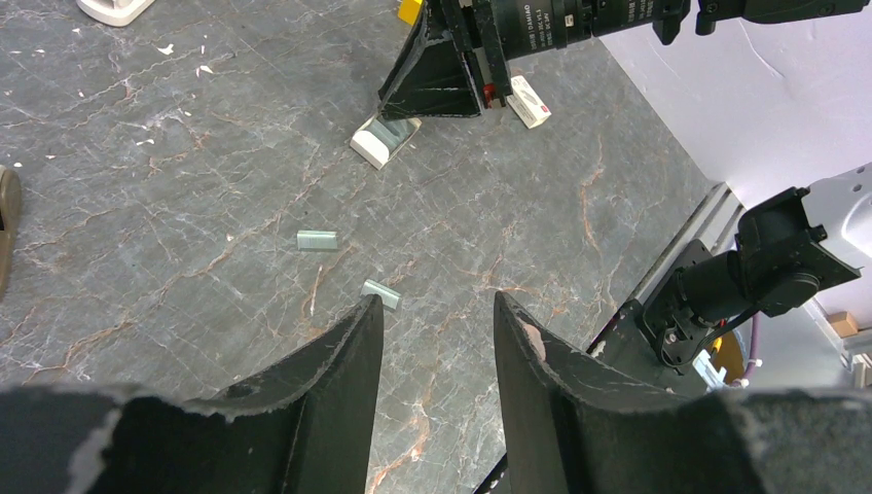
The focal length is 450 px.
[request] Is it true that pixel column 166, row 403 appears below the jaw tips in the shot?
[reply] yes
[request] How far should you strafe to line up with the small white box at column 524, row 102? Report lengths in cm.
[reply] 9.0 to the right
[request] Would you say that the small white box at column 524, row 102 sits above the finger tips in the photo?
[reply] yes
